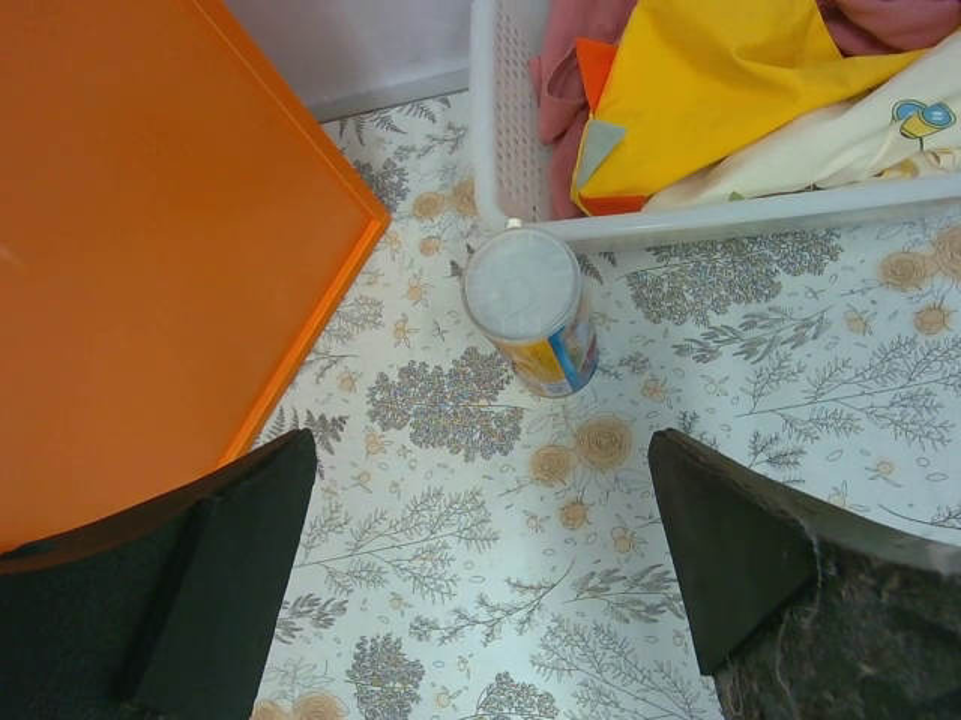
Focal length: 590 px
fingers to the translucent white lid forward along the approach axis (inches): 6
distance, fingertips to the white basket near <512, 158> (inches): 13
lateral correction for the translucent white lid: right
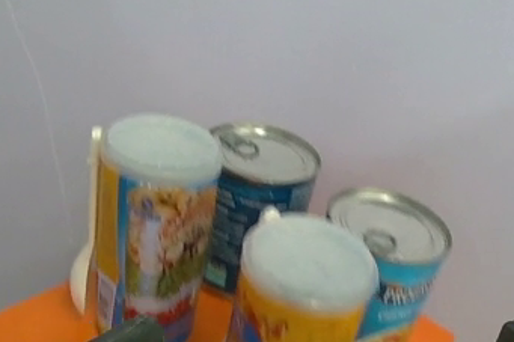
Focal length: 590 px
fingers to the colourful can near <409, 240> forward along the approach axis (inches): 7
distance, fingertips to the translucent white lid near <305, 259> (inches): 5
lateral correction for the colourful can near <409, 240>: right
